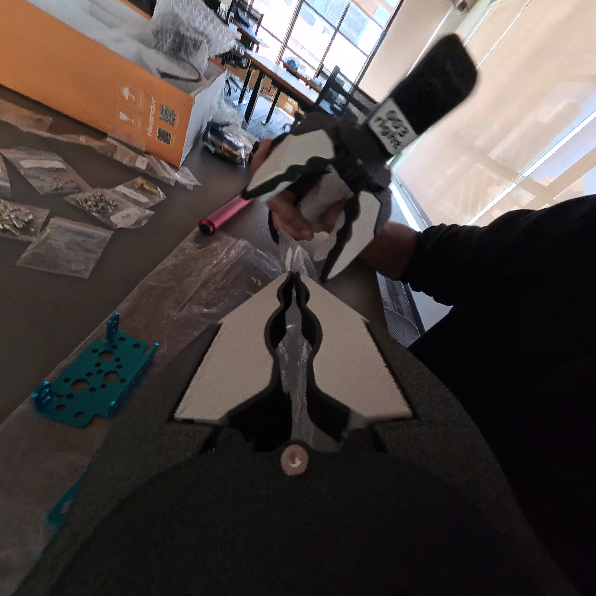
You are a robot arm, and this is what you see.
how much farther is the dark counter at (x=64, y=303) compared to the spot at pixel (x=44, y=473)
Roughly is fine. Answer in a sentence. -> Subtracting the depth of the spot at pixel (x=44, y=473) from that of the dark counter at (x=64, y=303) gives 5 cm.
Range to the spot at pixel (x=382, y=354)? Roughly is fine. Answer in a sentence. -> From the viewpoint of this photo, the spot at pixel (x=382, y=354) is 8 cm away.
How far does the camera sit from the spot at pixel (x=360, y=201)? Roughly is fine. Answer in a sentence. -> Relative to the camera, the spot at pixel (x=360, y=201) sits at a depth of 20 cm.
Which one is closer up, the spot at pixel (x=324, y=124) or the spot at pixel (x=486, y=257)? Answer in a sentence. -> Comparing the spot at pixel (x=324, y=124) and the spot at pixel (x=486, y=257), the smaller distance from the camera belongs to the spot at pixel (x=324, y=124).
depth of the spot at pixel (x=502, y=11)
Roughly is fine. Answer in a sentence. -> From where the picture was taken, the spot at pixel (x=502, y=11) is about 315 cm away.
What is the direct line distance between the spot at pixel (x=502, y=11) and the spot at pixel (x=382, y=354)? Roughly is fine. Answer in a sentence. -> The direct distance between the spot at pixel (x=502, y=11) and the spot at pixel (x=382, y=354) works out to 540 cm.
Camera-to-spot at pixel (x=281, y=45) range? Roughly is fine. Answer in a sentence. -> The range from the camera to the spot at pixel (x=281, y=45) is 438 cm.
